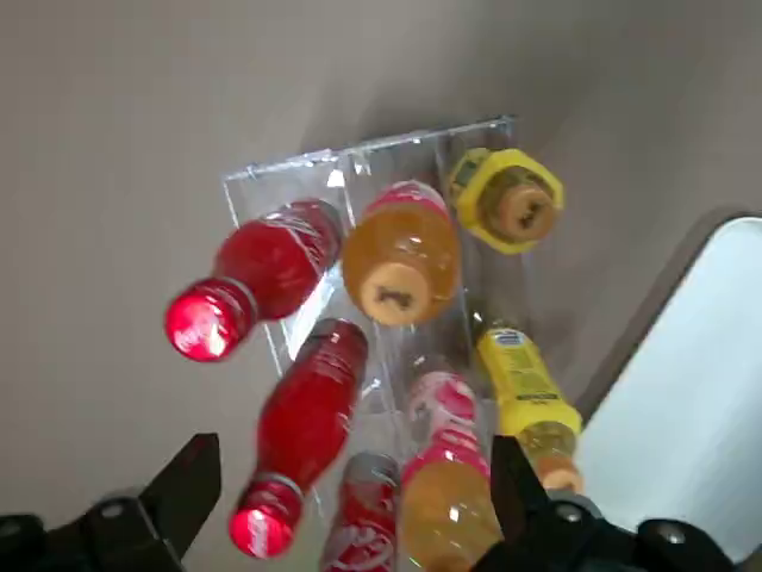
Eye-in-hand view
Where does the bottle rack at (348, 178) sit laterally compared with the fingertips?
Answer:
Left: 3.3 cm.
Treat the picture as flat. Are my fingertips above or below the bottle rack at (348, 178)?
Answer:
Below.
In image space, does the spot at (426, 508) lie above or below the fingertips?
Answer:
Below.
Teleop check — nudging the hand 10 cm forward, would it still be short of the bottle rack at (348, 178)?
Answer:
Yep.
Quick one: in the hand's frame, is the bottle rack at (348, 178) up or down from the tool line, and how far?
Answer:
Up: 12.6 cm.
